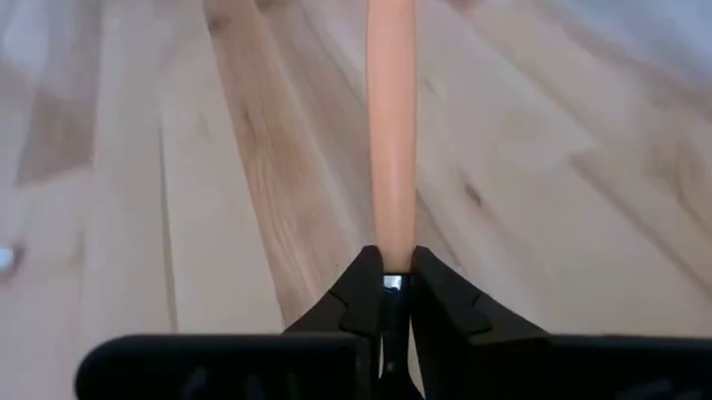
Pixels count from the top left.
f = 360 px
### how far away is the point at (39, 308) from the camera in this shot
Depth: 165 mm.

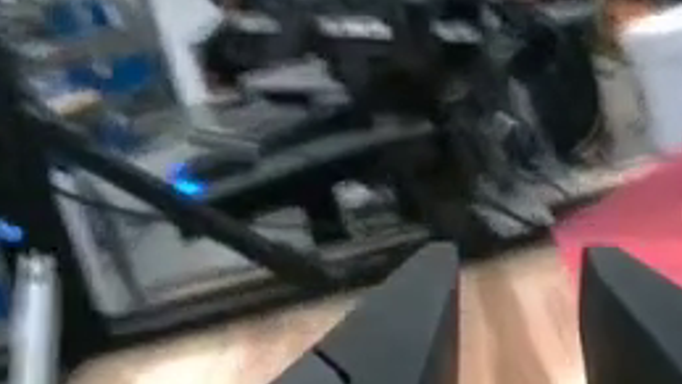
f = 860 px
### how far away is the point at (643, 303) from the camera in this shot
Depth: 83 mm.

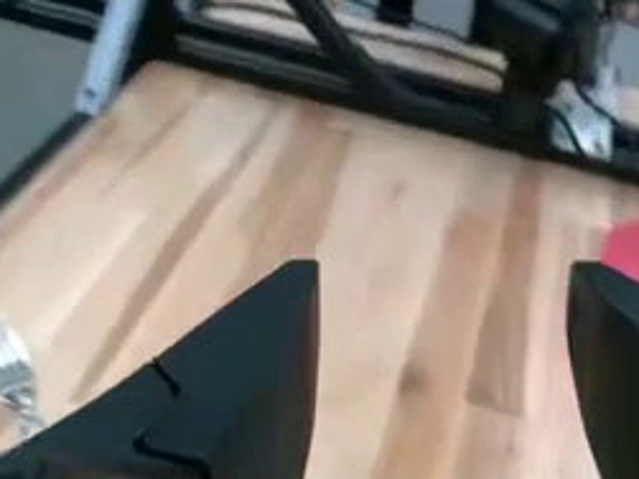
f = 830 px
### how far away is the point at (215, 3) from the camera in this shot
Depth: 886 mm.

